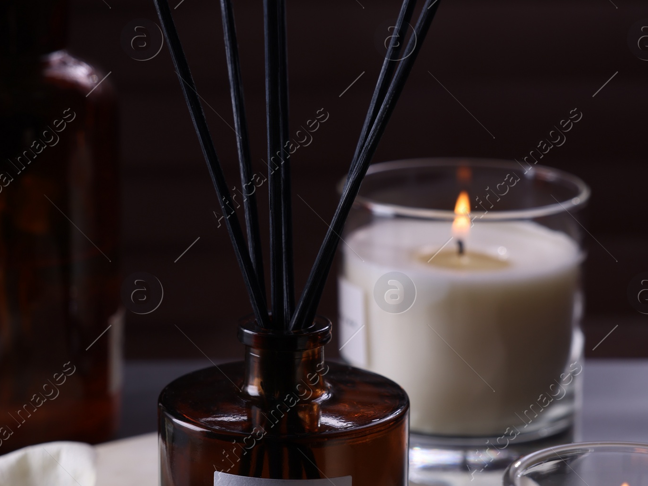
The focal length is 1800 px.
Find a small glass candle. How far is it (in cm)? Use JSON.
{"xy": [467, 308], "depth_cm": 60.6}
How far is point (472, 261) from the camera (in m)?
0.619
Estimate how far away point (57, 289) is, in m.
0.632
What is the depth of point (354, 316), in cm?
63.4
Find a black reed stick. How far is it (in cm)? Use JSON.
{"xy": [184, 71], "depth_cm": 49.9}
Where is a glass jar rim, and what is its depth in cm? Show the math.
Location: (486, 213)
Opposite edges: (337, 188), (588, 191)
Size in pixels = √((588 − 337)² + (191 − 188)²) = 251 px
True size ≈ 8.7 cm
Distance = focal length × true size / size in pixels = 1800 × 8.7 / 251 = 62.4 cm
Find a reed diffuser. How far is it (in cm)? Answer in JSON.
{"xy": [285, 409], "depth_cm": 49.6}
